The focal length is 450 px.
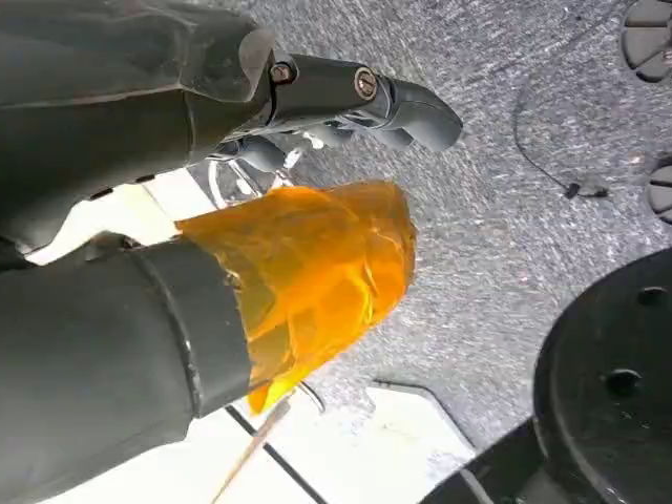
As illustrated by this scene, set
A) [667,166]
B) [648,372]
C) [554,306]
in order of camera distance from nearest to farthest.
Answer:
[648,372]
[667,166]
[554,306]

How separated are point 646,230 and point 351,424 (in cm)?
115.3

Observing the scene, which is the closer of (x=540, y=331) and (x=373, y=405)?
(x=540, y=331)

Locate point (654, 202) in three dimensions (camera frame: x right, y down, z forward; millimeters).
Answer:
(377, -59, 522)

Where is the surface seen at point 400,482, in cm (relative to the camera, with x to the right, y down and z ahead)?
(22.4, 80.2, 155.0)

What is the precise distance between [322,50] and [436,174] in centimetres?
25.0

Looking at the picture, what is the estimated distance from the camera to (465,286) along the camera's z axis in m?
0.798

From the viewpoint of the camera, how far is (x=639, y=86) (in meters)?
0.471

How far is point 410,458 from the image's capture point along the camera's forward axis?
138.0 cm

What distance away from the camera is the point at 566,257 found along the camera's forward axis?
0.647m

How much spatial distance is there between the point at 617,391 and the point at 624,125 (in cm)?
49.6

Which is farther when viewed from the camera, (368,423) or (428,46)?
(368,423)

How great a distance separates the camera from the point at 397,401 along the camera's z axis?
1.185m

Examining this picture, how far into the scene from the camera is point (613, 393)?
0.376ft

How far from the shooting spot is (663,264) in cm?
13.6

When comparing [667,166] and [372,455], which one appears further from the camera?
[372,455]

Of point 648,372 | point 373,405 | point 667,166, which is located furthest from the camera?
point 373,405

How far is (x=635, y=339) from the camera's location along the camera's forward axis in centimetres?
12.2

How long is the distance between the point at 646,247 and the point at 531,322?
240 millimetres

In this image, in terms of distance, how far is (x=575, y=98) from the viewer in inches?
20.18

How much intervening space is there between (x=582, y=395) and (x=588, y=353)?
14mm

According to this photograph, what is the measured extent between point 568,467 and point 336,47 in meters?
0.646

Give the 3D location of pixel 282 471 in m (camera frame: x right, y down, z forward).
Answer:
(-0.228, 0.948, 1.927)
